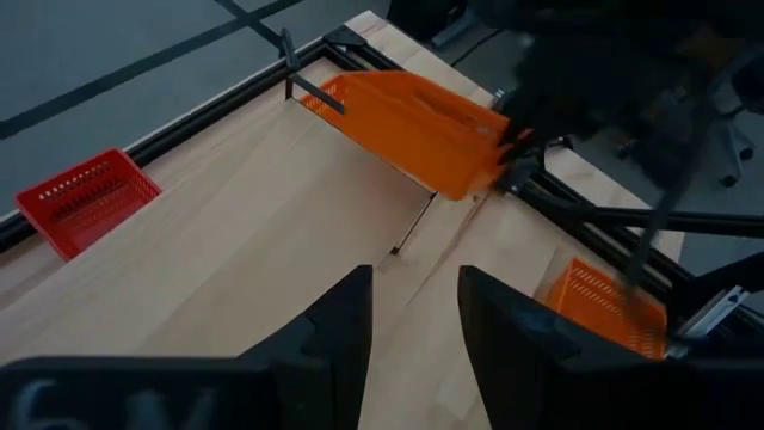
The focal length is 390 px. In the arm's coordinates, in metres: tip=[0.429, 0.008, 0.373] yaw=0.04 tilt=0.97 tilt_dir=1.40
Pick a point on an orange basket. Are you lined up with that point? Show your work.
Orange basket: pixel (431, 131)
Spot straight below the gripper: (315, 405)
Gap right in the picture ~ 0.065 m
Gap up in the picture ~ 0.199 m
Picture right, in the arm's axes = (cos(yaw), sin(yaw)) = (cos(0.04), sin(0.04)) = (0.999, 0.040)
Picture up, in the arm's axes = (-sin(yaw), cos(yaw)) = (-0.040, 0.999)
Move = gap right * picture right + gap up * picture up = 0.065 * (0.999, 0.040) + 0.199 * (-0.040, 0.999) = (0.057, 0.201) m
Goal = tip + move = (0.429, 0.008) + (0.057, 0.201) = (0.486, 0.209) m
Length of the move = sqrt(0.057**2 + 0.201**2) = 0.209 m
Lined up (within 0.02 m)? 0.209 >= 0.02, so no
